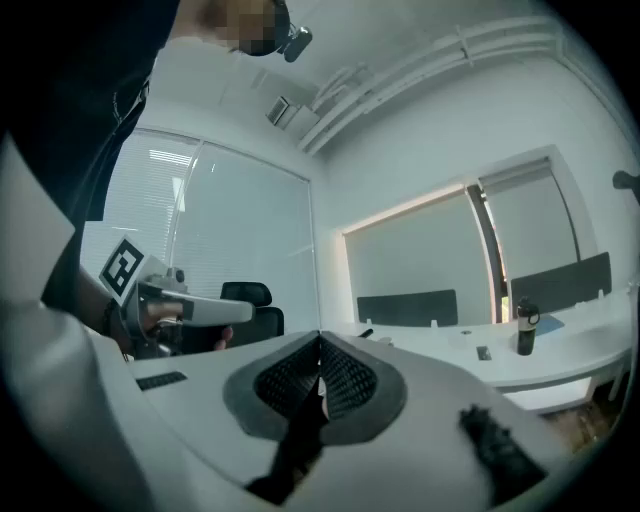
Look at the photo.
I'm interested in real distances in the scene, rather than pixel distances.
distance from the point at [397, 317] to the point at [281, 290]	0.95 metres
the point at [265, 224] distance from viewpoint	1.23 metres
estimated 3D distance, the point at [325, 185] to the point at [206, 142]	1.41 metres
